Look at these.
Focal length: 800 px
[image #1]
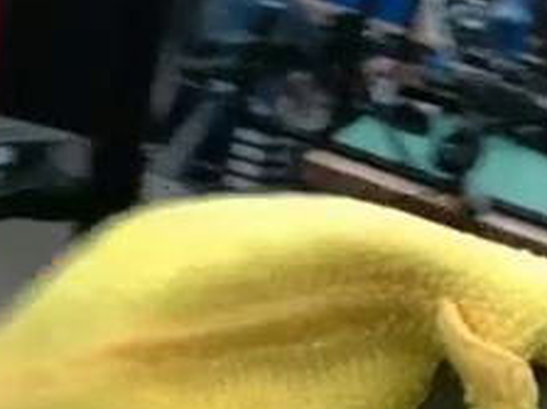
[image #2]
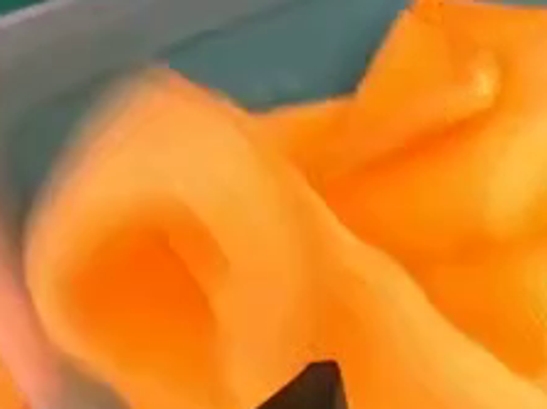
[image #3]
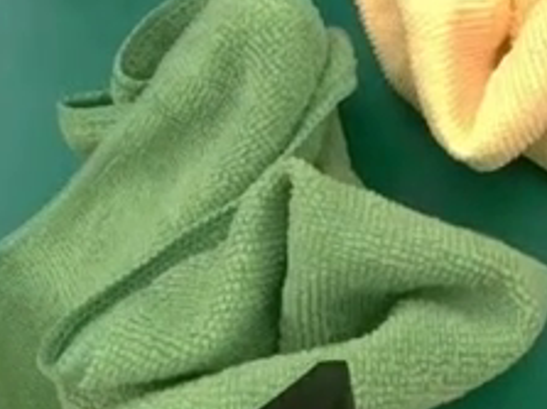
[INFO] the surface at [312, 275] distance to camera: 17.8 cm.
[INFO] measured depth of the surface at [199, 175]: 21.5 cm.
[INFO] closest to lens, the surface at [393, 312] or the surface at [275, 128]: The surface at [393, 312].
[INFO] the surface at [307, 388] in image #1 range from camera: 10.8 cm.
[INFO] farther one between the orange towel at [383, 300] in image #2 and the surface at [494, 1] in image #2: The surface at [494, 1] in image #2.
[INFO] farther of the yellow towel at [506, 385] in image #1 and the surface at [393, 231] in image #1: The surface at [393, 231] in image #1.
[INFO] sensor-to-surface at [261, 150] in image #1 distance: 241.1 cm.
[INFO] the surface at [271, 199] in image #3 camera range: 18.7 cm.
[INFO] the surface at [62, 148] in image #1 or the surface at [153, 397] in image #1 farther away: The surface at [62, 148] in image #1.
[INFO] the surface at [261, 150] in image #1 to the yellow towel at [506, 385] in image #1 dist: 233.1 cm.
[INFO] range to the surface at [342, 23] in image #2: 25.2 cm.
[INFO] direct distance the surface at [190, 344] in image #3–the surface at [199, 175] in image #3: 5.1 cm.
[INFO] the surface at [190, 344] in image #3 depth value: 18.3 cm.
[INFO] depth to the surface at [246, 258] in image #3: 18.5 cm.
